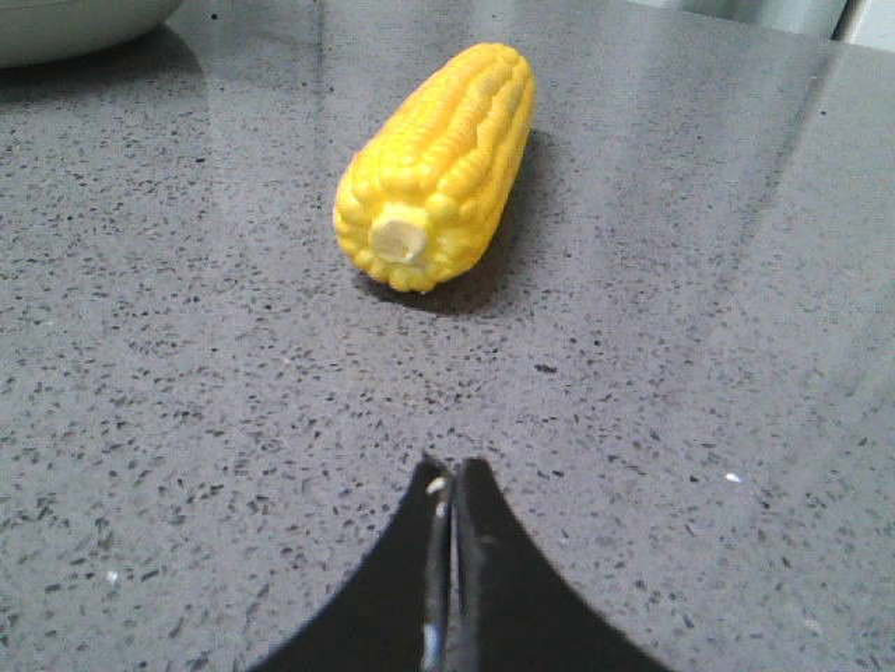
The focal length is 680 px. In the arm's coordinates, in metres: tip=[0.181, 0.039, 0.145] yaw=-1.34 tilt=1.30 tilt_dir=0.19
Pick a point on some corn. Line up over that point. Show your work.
Corn: pixel (441, 160)
Going straight down, the gripper lands at: (437, 619)
Offset right in the picture: about -0.003 m
Offset up in the picture: about 0.109 m
Picture right, in the arm's axes = (cos(yaw), sin(yaw)) = (cos(-1.34), sin(-1.34)) = (0.229, -0.973)
Picture up, in the arm's axes = (-sin(yaw), cos(yaw)) = (0.973, 0.229)
Move = offset right * picture right + offset up * picture up = -0.003 * (0.229, -0.973) + 0.109 * (0.973, 0.229) = (0.105, 0.028) m
Goal = tip + move = (0.181, 0.039) + (0.105, 0.028) = (0.286, 0.067) m
Length of the move = sqrt(0.105^2 + 0.028^2) = 0.109 m
Lined up before moving (within 0.02 m)? 0.109 >= 0.02, so no
